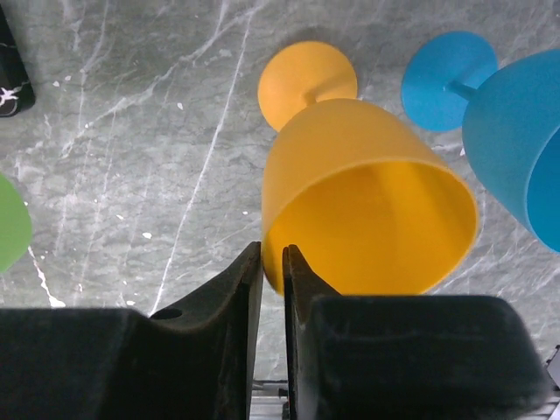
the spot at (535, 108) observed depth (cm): 12.9
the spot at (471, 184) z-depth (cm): 31.3
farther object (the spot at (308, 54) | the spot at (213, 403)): spot at (308, 54)
